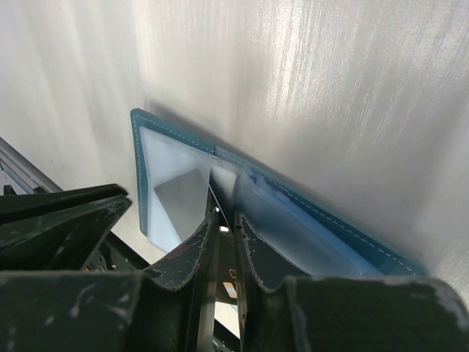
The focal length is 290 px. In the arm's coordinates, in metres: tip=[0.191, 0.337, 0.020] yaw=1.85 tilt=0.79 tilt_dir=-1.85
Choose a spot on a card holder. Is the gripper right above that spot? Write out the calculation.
Card holder: at (171, 155)
Spot straight below the gripper: (227, 217)
Error right in the image ≈ -0.039 m
Error up in the image ≈ 0.024 m
Image right, in the arm's axes = (cos(yaw), sin(yaw)) = (cos(1.85), sin(1.85)) = (-0.276, 0.961)
Image up, in the arm's axes = (-sin(yaw), cos(yaw)) = (-0.961, -0.276)
Move = error right × image right + error up × image up = -0.039 × (-0.276, 0.961) + 0.024 × (-0.961, -0.276) = (-0.012, -0.044) m
New position = tip + move = (0.191, 0.337) + (-0.012, -0.044) = (0.179, 0.293) m
Length of the move = √((-0.012)² + (-0.044)²) = 0.046 m
Lined up (within 0.02 m)? 0.046 ≥ 0.02, so no
